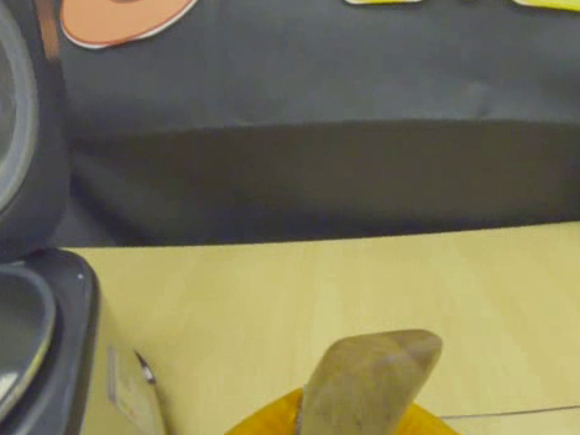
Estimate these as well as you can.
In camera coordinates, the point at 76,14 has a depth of 0.516 metres.
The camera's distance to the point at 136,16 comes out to 0.511 metres.
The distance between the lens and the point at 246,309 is 0.410 metres.
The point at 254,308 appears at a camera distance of 0.411 metres.
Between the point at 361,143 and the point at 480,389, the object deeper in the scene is the point at 361,143.
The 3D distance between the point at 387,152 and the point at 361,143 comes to 0.037 metres.
